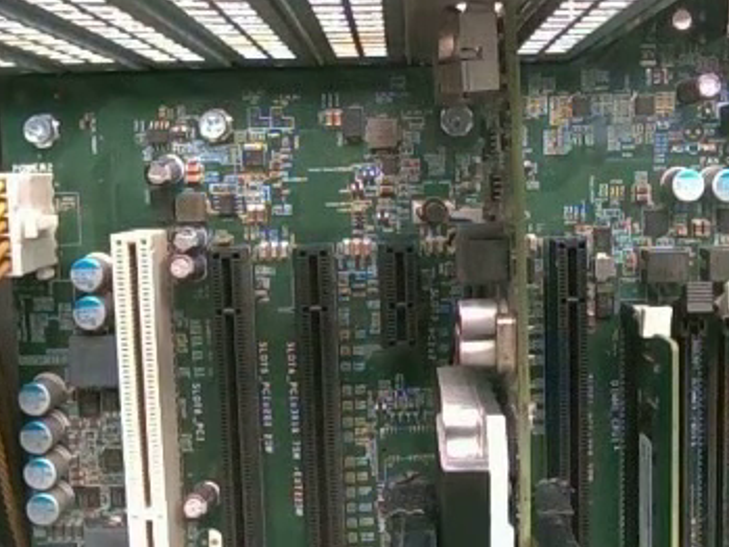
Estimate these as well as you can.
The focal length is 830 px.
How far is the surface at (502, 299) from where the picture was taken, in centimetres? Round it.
14 centimetres
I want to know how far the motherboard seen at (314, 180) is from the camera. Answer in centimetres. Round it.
20 centimetres
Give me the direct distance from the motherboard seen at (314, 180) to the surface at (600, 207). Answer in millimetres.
71 millimetres
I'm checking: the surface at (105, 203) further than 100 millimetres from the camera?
yes
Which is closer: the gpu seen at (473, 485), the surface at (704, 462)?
the gpu seen at (473, 485)
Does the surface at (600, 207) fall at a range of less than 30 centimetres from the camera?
yes
